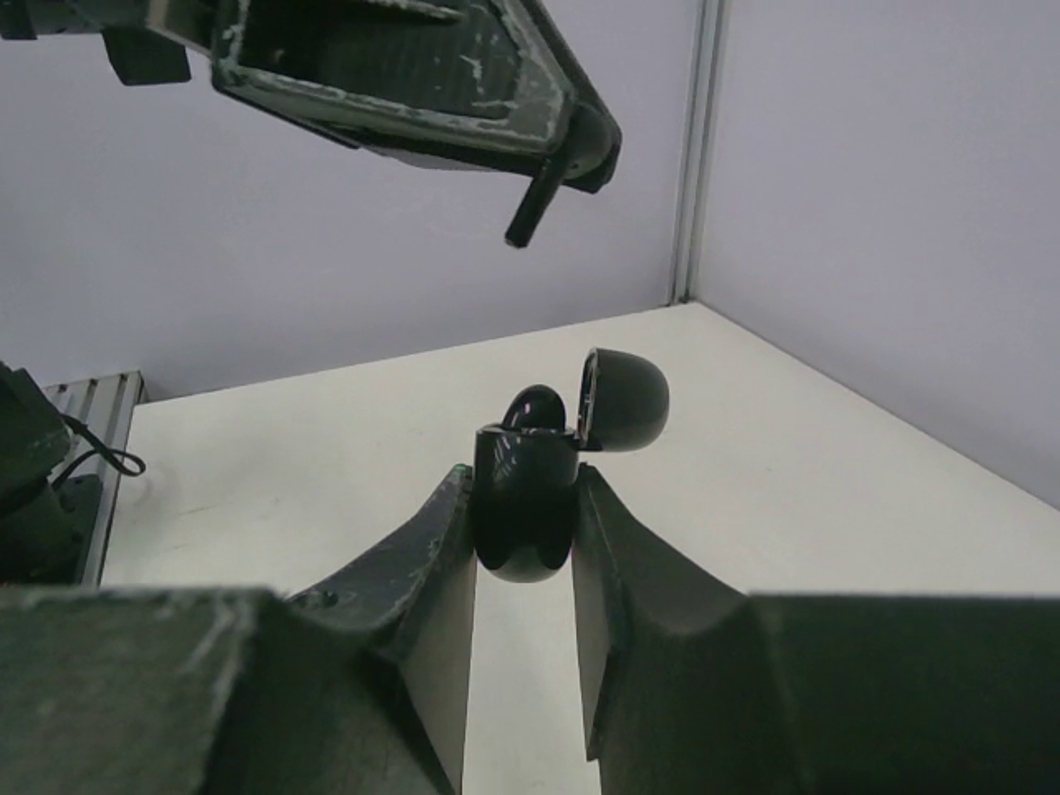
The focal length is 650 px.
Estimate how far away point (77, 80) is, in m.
0.585
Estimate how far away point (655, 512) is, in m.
0.512
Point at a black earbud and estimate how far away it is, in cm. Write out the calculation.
Location: (524, 492)
Edges: (479, 554), (626, 354)
Size in pixels = √((626 − 479)² + (554 − 354)²) = 248 px
Real size ≈ 4.8 cm
Distance = focal length × real size / size in pixels = 650 × 4.8 / 248 = 12.6 cm
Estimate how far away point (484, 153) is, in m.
0.155
